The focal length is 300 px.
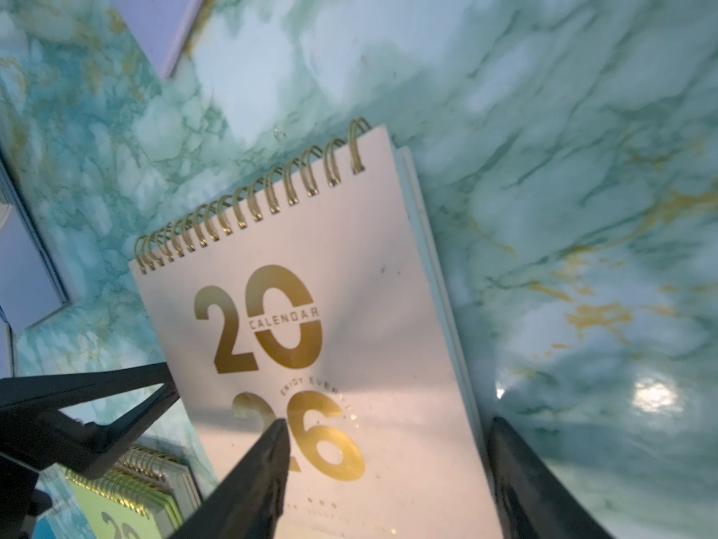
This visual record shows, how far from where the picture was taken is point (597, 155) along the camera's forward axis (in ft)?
0.207

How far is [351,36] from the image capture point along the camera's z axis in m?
0.084

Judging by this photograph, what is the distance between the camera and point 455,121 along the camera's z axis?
0.249 feet

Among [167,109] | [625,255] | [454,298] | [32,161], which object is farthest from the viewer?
[32,161]

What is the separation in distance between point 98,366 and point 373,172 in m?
0.267

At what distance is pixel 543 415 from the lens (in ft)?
0.273

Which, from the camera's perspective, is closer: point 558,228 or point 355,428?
point 558,228

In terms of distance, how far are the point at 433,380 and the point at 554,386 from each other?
33 mm

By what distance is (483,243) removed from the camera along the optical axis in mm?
80

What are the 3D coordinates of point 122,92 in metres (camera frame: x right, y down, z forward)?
(-0.105, -0.074, 0.141)

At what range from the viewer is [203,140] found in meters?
0.124

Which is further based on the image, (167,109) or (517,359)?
(167,109)

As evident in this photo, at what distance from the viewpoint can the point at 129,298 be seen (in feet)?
0.616

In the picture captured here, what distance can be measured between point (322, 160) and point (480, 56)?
0.048 meters

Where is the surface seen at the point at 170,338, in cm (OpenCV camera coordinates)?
(-9.4, 3.2, 15.8)

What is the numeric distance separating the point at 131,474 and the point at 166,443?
0.122 ft

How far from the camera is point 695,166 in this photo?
56mm

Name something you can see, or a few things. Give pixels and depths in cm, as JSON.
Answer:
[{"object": "peach calendar", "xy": [352, 303], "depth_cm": 9.7}, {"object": "yellow calendar", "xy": [128, 514], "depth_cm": 21.1}]
